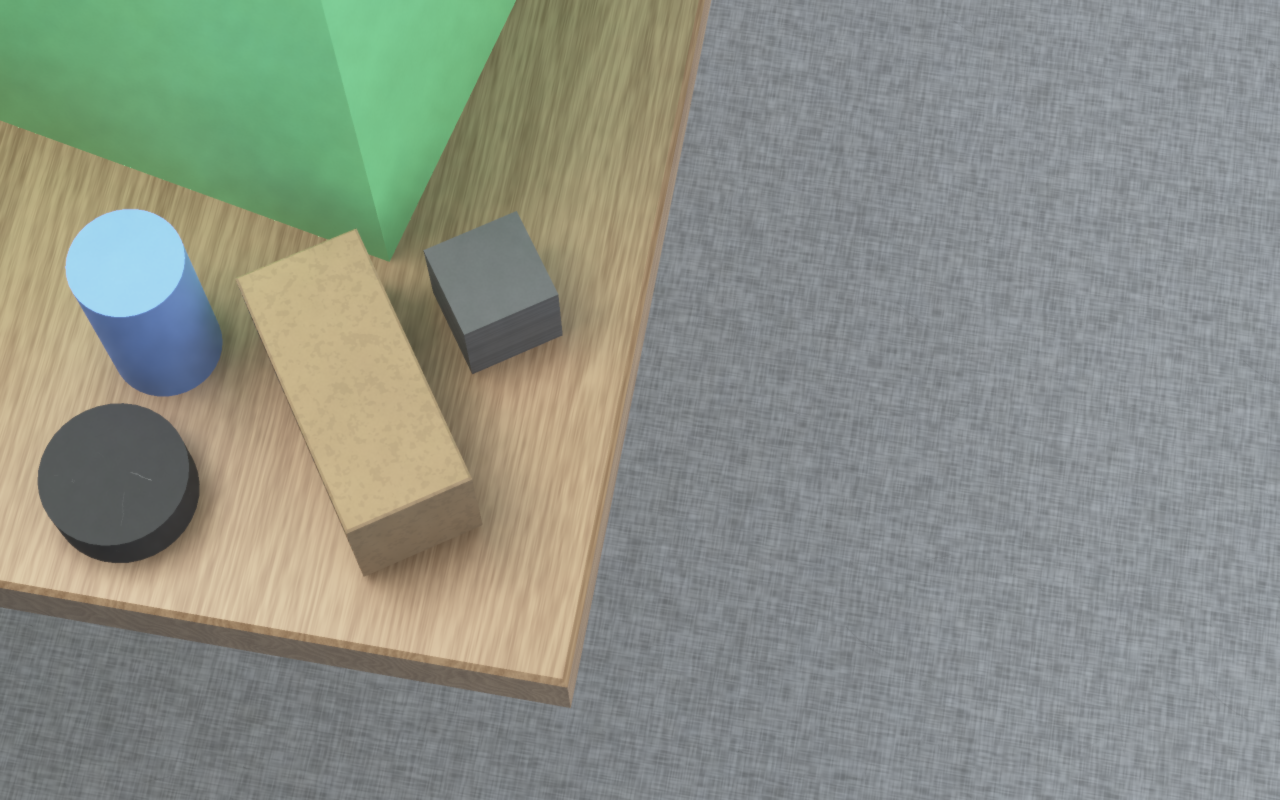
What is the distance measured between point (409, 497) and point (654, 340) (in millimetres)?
784

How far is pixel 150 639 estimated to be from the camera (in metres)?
1.417

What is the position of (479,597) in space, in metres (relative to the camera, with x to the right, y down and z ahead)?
(-0.052, 0.063, 0.745)

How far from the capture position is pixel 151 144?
0.777 metres

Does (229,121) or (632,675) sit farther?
(632,675)

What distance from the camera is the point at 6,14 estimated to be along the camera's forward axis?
726 mm

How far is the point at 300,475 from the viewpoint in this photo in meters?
0.761

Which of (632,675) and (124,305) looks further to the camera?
(632,675)

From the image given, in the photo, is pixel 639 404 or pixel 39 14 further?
pixel 639 404

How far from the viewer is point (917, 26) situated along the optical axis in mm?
1571

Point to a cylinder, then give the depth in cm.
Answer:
[145, 301], 71.4 cm

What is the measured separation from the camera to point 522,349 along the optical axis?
77.4cm

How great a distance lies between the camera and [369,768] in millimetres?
1385

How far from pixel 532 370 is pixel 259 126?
0.122 metres

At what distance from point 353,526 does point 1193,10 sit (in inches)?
40.43

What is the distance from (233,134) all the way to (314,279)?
5.4 centimetres

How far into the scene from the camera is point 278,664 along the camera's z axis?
141.0cm

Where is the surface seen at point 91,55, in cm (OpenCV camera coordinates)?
(-17.2, -10.8, 73.0)

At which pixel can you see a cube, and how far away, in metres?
(494, 292), 0.749 metres
